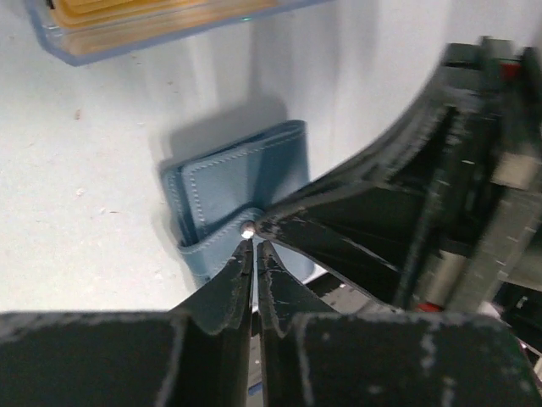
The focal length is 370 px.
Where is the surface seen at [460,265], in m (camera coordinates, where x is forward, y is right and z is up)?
(0.125, 0.064, -0.021)

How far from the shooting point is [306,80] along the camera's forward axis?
7.68 inches

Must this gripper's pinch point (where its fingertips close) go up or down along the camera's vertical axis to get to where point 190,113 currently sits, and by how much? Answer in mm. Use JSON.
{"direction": "up", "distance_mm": 61}

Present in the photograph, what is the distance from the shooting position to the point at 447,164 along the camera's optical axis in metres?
0.114

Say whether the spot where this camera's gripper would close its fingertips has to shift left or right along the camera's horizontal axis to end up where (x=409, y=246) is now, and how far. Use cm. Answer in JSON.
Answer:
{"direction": "right", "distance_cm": 6.5}

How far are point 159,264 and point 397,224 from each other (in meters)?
0.120

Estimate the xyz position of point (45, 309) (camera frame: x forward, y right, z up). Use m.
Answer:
(0.166, -0.106, -0.049)

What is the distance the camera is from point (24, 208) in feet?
0.469

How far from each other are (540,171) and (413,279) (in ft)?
0.222

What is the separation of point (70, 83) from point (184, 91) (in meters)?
0.046

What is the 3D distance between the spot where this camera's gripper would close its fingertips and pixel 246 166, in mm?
49

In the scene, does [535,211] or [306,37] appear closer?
[535,211]

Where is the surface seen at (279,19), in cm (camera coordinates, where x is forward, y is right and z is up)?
(17.2, 0.4, 8.7)

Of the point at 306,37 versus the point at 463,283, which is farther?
the point at 306,37

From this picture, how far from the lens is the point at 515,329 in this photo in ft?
1.057

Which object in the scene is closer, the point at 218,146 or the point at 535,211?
the point at 535,211

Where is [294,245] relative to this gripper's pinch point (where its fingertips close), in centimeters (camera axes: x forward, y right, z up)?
(3.8, 1.9, -0.2)

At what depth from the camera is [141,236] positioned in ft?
0.587

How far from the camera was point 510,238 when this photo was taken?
0.108 meters

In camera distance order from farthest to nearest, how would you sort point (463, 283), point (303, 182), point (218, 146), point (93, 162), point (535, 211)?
point (303, 182), point (218, 146), point (93, 162), point (463, 283), point (535, 211)

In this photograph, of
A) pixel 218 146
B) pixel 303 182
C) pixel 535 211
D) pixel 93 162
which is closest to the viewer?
pixel 535 211

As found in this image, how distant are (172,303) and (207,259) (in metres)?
0.042

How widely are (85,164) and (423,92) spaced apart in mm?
138

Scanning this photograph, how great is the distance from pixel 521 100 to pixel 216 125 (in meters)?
0.121

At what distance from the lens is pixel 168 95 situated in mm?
157

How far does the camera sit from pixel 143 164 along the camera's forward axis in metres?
0.164

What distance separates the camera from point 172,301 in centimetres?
20.7
